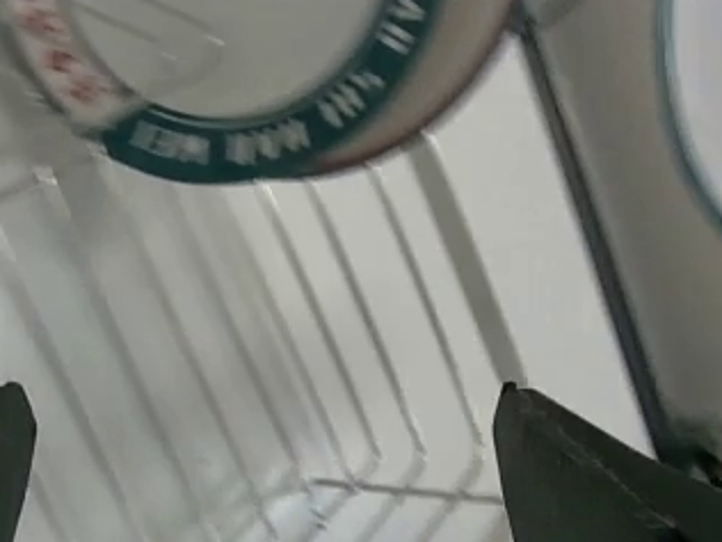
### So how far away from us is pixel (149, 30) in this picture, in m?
Along the camera's viewing axis, pixel (149, 30) is 0.345 m out.

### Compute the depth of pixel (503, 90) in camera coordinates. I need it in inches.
The distance from the camera to pixel (503, 90) is 28.4 in.

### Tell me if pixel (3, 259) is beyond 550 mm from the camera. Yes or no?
no

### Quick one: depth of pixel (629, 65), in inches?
Measured from the camera, pixel (629, 65) is 37.6 in away.

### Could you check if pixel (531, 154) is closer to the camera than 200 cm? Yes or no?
yes

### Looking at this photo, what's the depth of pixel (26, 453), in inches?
Pixel (26, 453) appears at a camera distance of 5.8 in.

